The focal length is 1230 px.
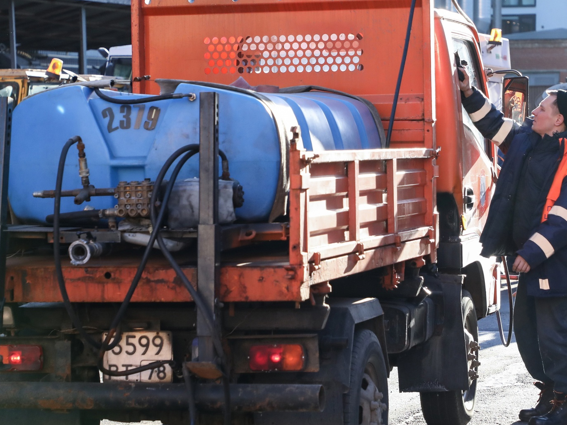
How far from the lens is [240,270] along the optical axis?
492cm

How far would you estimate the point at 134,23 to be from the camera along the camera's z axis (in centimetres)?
722

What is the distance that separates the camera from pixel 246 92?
5.39m

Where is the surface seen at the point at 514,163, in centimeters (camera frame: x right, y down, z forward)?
(138, -29, 731)

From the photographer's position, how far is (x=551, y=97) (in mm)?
7180

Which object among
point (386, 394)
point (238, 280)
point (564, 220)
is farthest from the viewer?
point (564, 220)

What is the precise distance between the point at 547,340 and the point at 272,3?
2.54 metres

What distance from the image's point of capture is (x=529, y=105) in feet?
122

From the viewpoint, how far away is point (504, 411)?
25.1 ft

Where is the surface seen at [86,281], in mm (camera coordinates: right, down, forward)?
(-814, 284, 5124)

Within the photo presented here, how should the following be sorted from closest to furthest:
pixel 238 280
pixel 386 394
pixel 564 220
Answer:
pixel 238 280
pixel 386 394
pixel 564 220

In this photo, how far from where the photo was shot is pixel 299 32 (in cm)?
708

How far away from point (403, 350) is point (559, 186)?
1.47m

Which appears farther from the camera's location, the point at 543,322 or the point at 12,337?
the point at 543,322

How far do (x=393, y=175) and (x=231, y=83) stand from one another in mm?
1634

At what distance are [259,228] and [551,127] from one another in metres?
2.66

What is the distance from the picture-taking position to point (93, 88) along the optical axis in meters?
5.59

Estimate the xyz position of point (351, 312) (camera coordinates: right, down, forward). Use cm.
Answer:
(30, 44, 535)

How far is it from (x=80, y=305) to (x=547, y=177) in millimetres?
3110

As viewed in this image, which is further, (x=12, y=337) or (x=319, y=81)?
(x=319, y=81)

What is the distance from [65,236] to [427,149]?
2.15 metres

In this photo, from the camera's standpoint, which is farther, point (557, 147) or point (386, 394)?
point (557, 147)

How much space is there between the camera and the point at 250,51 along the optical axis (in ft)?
23.5
